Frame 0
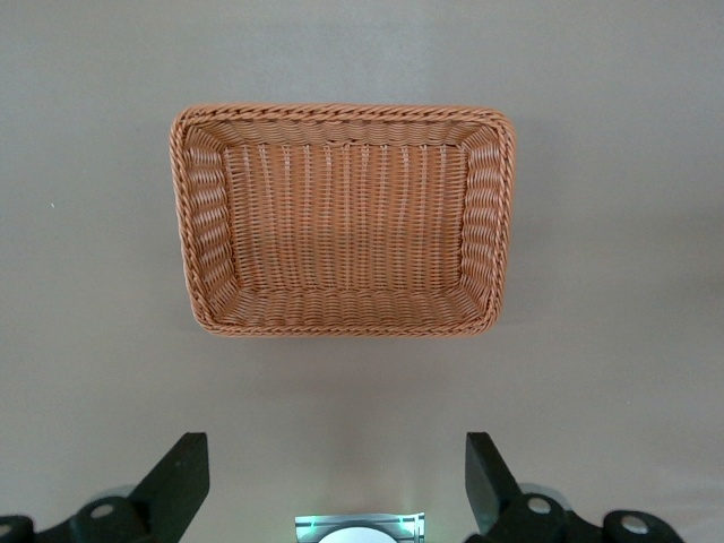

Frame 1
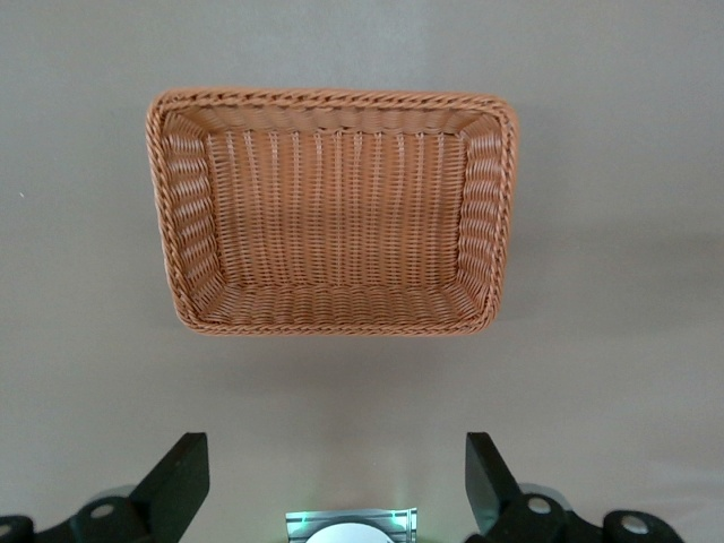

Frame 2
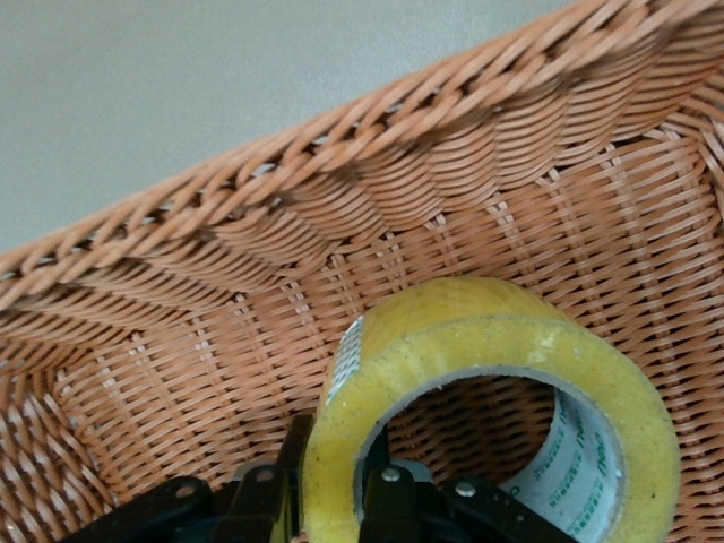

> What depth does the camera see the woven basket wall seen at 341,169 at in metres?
Close to 0.116 metres.
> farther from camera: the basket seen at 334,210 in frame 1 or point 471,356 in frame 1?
Point 471,356 in frame 1 is the more distant one.
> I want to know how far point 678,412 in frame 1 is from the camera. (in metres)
The camera is 0.600 metres from point 678,412 in frame 1.
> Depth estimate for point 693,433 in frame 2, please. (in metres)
Somewhere near 0.173 metres.
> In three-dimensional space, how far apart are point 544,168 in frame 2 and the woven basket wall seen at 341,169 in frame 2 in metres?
About 0.081 metres apart.
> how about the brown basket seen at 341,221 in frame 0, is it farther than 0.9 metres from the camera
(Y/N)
N
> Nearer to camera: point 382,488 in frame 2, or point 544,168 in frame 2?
That's point 382,488 in frame 2.
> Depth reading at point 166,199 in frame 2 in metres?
0.118 metres, roughly.
